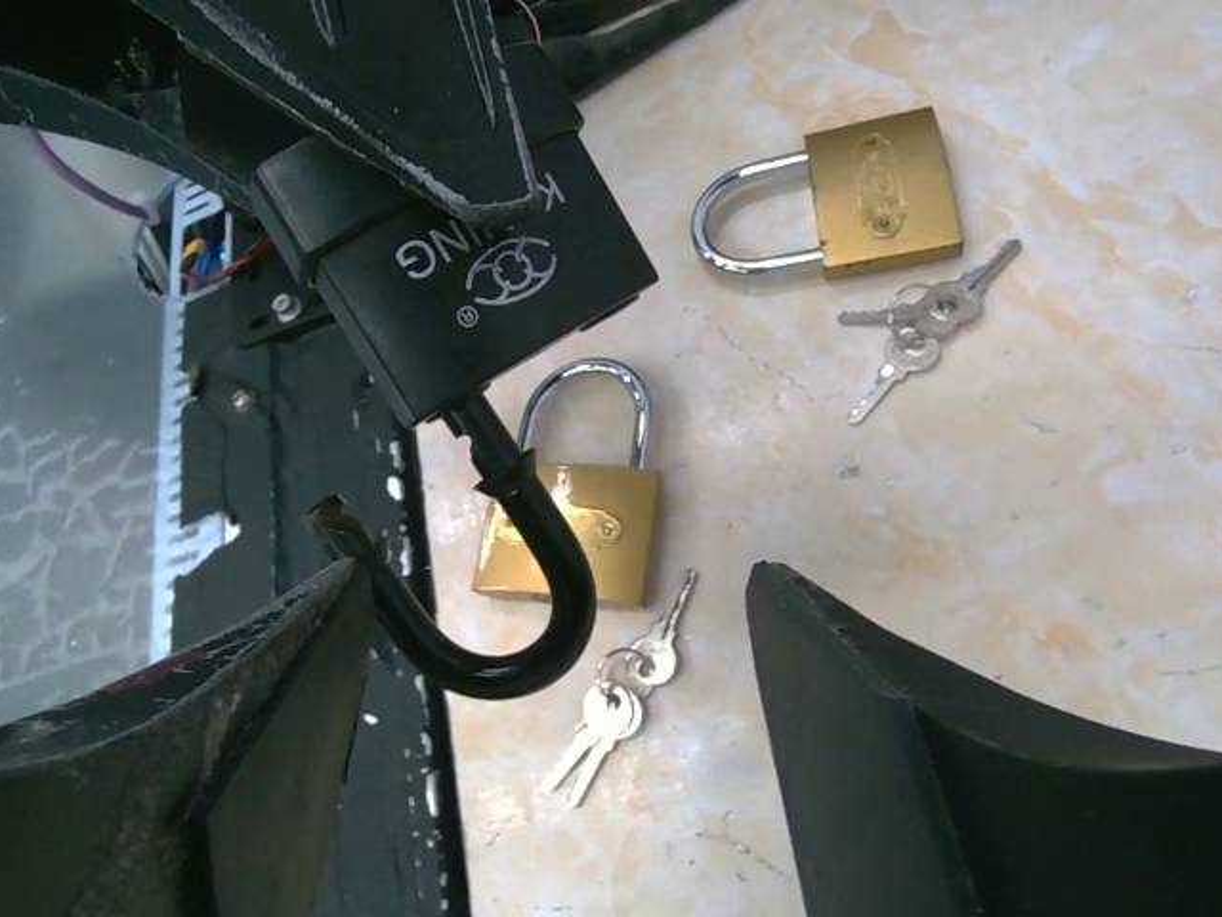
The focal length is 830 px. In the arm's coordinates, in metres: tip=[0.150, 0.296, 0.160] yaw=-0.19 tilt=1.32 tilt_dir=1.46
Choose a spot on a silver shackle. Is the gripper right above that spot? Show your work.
Silver shackle: at (590, 367)
Going straight down, the gripper lands at: (566, 578)
Gap right in the image ≈ -0.038 m (as if seen from straight overhead; perspective puts the point's pixel right of the landing spot)
Gap up in the image ≈ 0.135 m
Image right, in the arm's axes = (cos(yaw), sin(yaw)) = (cos(-0.19), sin(-0.19)) = (0.982, -0.189)
Image up, in the arm's axes = (-sin(yaw), cos(yaw)) = (0.189, 0.982)
Move = gap right * image right + gap up * image up = -0.038 * (0.982, -0.189) + 0.135 * (0.189, 0.982) = (-0.012, 0.140) m
Goal = tip + move = (0.150, 0.296) + (-0.012, 0.140) = (0.138, 0.436) m
Distance to move = sqrt((-0.012)^2 + 0.140^2) = 0.141 m
Lined up (within 0.02 m)? 0.141 >= 0.02, so no
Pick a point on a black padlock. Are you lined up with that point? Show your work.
Black padlock: at (449, 295)
Going straight down, the gripper lands at: (566, 578)
Gap right in the image ≈ -0.005 m
Gap up in the image ≈ 0.034 m
Image right, in the arm's axes = (cos(yaw), sin(yaw)) = (cos(-0.19), sin(-0.19)) = (0.982, -0.189)
Image up, in the arm's axes = (-sin(yaw), cos(yaw)) = (0.189, 0.982)
Move = gap right * image right + gap up * image up = -0.005 * (0.982, -0.189) + 0.034 * (0.189, 0.982) = (0.002, 0.034) m
Goal = tip + move = (0.150, 0.296) + (0.002, 0.034) = (0.152, 0.330) m
Distance to move = sqrt(0.002^2 + 0.034^2) = 0.034 m
Lined up (within 0.02 m)? 0.034 >= 0.02, so no
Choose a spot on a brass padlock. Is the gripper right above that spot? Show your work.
Brass padlock: at (877, 161)
Going straight down, the gripper lands at: (566, 578)
Gap right in the image ≈ 0.082 m
Gap up in the image ≈ 0.197 m
Image right, in the arm's axes = (cos(yaw), sin(yaw)) = (cos(-0.19), sin(-0.19)) = (0.982, -0.189)
Image up, in the arm's axes = (-sin(yaw), cos(yaw)) = (0.189, 0.982)
Move = gap right * image right + gap up * image up = 0.082 * (0.982, -0.189) + 0.197 * (0.189, 0.982) = (0.118, 0.178) m
Goal = tip + move = (0.150, 0.296) + (0.118, 0.178) = (0.268, 0.474) m
Distance to move = sqrt(0.118^2 + 0.178^2) = 0.214 m
Lined up (within 0.02 m)? 0.214 >= 0.02, so no
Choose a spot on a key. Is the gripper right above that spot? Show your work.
Key: at (911, 348)
Going straight down, the gripper lands at: (566, 578)
Gap right in the image ≈ 0.083 m
Gap up in the image ≈ 0.122 m
Image right, in the arm's axes = (cos(yaw), sin(yaw)) = (cos(-0.19), sin(-0.19)) = (0.982, -0.189)
Image up, in the arm's axes = (-sin(yaw), cos(yaw)) = (0.189, 0.982)
Move = gap right * image right + gap up * image up = 0.083 * (0.982, -0.189) + 0.122 * (0.189, 0.982) = (0.105, 0.104) m
Goal = tip + move = (0.150, 0.296) + (0.105, 0.104) = (0.255, 0.400) m
Distance to move = sqrt(0.105^2 + 0.104^2) = 0.148 m
Lined up (within 0.02 m)? 0.148 >= 0.02, so no
